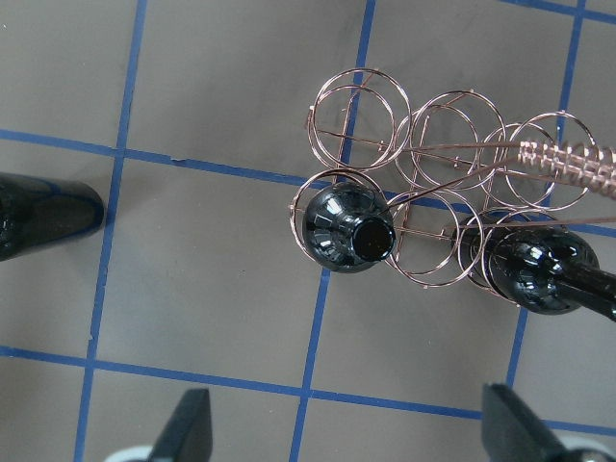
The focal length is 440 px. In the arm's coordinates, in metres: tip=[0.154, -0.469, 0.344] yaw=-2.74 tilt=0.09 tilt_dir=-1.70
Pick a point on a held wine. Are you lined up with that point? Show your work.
Held wine: at (38, 217)
Where the gripper would land: (308, 276)
Error right in the image ≈ -0.223 m
Error up in the image ≈ 0.070 m
Image right, in the arm's axes = (cos(yaw), sin(yaw)) = (cos(-2.74), sin(-2.74)) = (-0.920, -0.391)
Image up, in the arm's axes = (-sin(yaw), cos(yaw)) = (0.391, -0.920)
Move = error right * image right + error up * image up = -0.223 * (-0.920, -0.391) + 0.070 * (0.391, -0.920) = (0.233, 0.023) m
Goal = tip + move = (0.154, -0.469) + (0.233, 0.023) = (0.387, -0.446) m
Length of the move = sqrt(0.233^2 + 0.023^2) = 0.234 m
Lined up (within 0.02 m)? 0.234 >= 0.02, so no
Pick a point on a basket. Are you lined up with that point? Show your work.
Basket: at (451, 165)
Where the gripper would land: (308, 276)
Error right in the image ≈ 0.164 m
Error up in the image ≈ 0.124 m
Image right, in the arm's axes = (cos(yaw), sin(yaw)) = (cos(-2.74), sin(-2.74)) = (-0.920, -0.391)
Image up, in the arm's axes = (-sin(yaw), cos(yaw)) = (0.391, -0.920)
Move = error right * image right + error up * image up = 0.164 * (-0.920, -0.391) + 0.124 * (0.391, -0.920) = (-0.102, -0.178) m
Goal = tip + move = (0.154, -0.469) + (-0.102, -0.178) = (0.052, -0.647) m
Length of the move = sqrt((-0.102)^2 + (-0.178)^2) = 0.205 m
Lined up (within 0.02 m)? 0.205 >= 0.02, so no
